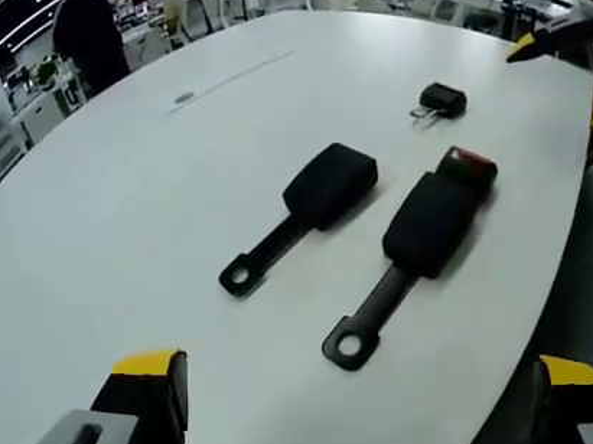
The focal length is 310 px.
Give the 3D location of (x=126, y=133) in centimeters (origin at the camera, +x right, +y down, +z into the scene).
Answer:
(-29.5, -14.2, 44.9)

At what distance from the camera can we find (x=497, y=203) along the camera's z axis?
0.226 m

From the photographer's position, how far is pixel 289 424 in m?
0.156

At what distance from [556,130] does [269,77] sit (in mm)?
444

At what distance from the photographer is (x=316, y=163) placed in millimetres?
255

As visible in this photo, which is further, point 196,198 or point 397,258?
point 196,198

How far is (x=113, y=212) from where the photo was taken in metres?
0.316

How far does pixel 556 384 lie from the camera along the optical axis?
5.8cm

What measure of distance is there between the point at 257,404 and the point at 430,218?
171 mm

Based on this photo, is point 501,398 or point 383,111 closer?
point 501,398

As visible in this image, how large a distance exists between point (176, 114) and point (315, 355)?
41.6 centimetres

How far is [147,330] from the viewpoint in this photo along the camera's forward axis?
21.4 cm

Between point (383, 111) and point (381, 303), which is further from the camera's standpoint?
point (383, 111)

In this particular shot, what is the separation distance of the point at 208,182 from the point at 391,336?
0.232 metres

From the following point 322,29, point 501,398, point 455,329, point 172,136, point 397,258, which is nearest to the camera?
point 501,398

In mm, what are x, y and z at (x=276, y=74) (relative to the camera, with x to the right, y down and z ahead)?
(-42, -245, 472)

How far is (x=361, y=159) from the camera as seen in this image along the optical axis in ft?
0.820

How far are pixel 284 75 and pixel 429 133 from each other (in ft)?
0.887

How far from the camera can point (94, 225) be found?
1.016ft

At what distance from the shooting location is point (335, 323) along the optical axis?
19.3 centimetres

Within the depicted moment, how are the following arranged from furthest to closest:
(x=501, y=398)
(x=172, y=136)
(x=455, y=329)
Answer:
(x=172, y=136)
(x=455, y=329)
(x=501, y=398)

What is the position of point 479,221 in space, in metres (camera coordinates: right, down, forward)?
(0.149, 0.000, 0.219)

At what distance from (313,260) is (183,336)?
4.54 inches
